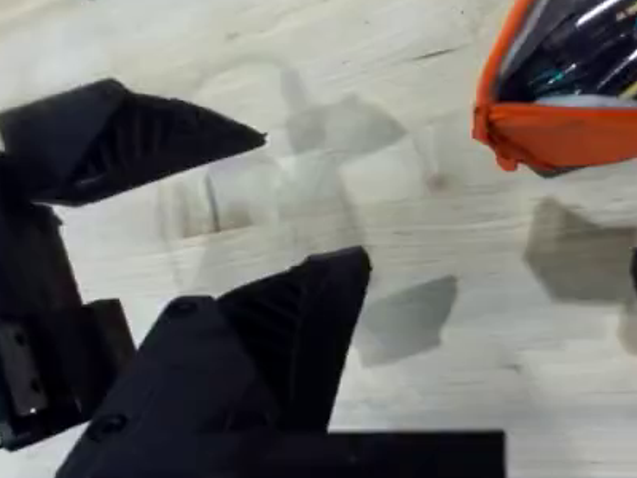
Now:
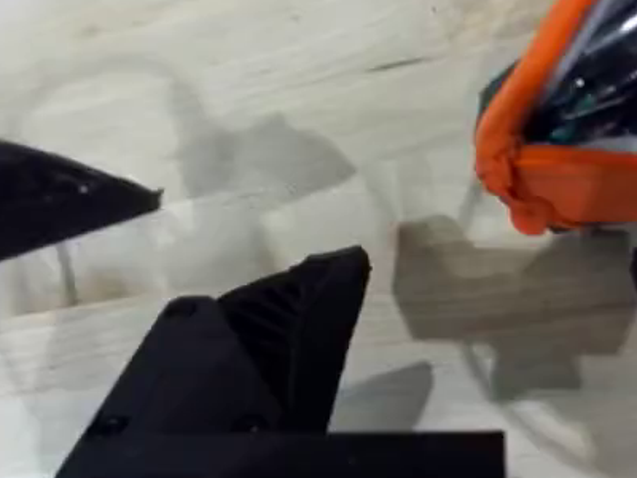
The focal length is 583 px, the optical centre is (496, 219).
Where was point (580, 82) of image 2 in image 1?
[552, 62]
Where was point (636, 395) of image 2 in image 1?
[605, 304]
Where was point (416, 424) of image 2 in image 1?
[445, 322]
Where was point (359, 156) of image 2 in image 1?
[408, 123]
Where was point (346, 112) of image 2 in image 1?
[400, 90]
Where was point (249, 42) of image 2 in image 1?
[335, 40]
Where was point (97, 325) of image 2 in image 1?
[232, 246]
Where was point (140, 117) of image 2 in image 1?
[263, 97]
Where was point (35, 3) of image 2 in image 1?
[197, 19]
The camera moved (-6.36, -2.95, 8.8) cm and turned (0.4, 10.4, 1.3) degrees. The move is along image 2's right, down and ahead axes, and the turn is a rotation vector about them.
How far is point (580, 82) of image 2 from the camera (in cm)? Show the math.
Match in image 1: (552, 62)
Lens distortion: small
Without the rotation = (552, 62) rotated by (-0.4, -10.4, -1.3) degrees = (442, 66)
Disparity in x = 442 − 580 = -138 px
Pixels from centre = 442 − 496 = -54 px
Depth = (focal length × move right − pixels from centre × move ahead) / disparity = (583 × (-6.36) − (-54) × 8.8) / (-138) = (-3707.88 − (-475.2)) / (-138) = -3232.68 / (-138) = 23.4 cm
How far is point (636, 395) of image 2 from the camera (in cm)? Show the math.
Match in image 1: (605, 304)
Lens distortion: small
Without the rotation = (605, 304) rotated by (-0.4, -10.4, -1.3) degrees = (500, 305)
Disparity in x = 500 − 636 = -136 px
Pixels from centre = 500 − 496 = 4 px
Depth = (focal length × move right − pixels from centre × move ahead) / disparity = (583 × (-6.36) − 4 × 8.8) / (-136) = (-3707.88 − 35.2) / (-136) = -3743.08 / (-136) = 27.5 cm
